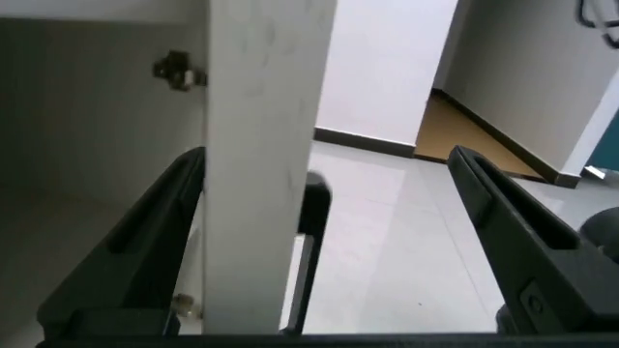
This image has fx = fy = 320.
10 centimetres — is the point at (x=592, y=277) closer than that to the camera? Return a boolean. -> True
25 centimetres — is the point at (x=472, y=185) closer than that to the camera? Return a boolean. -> True
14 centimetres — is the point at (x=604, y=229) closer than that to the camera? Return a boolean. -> False
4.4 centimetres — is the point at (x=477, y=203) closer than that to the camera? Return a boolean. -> False
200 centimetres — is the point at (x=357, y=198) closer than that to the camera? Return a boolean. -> True
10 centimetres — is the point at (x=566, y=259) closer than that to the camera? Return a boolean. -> True
